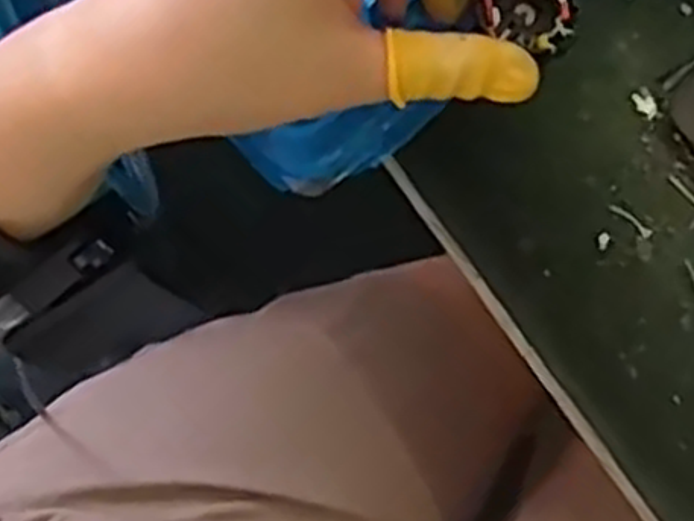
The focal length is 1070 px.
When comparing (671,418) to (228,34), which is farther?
(671,418)

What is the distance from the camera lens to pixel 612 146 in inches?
15.28

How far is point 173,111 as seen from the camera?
288mm

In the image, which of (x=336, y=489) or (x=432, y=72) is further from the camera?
(x=336, y=489)

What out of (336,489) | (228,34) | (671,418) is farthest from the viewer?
(336,489)

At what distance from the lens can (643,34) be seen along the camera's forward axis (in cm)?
39.8

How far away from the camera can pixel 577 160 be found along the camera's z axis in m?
0.386

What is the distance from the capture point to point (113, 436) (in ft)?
1.779

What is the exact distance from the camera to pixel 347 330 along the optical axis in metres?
0.555

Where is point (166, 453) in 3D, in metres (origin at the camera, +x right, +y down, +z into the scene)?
(-0.087, 0.093, 0.533)

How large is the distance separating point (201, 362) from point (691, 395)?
0.281 m

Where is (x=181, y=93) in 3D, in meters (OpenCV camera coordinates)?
(-0.044, -0.044, 0.283)

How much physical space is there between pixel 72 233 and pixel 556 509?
1.042 ft

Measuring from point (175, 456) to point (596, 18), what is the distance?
0.290 meters

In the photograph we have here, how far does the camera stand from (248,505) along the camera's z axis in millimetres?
501

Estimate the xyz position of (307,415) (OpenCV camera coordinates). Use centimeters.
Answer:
(-1.9, 7.5, 53.2)

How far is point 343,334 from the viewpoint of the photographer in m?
0.551

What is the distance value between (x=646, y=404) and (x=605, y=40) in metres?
0.137

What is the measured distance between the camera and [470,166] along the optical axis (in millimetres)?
385

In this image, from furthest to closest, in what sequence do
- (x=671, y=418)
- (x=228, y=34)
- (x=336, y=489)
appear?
(x=336, y=489), (x=671, y=418), (x=228, y=34)

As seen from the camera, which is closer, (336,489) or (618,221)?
(618,221)

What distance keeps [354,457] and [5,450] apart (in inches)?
7.00
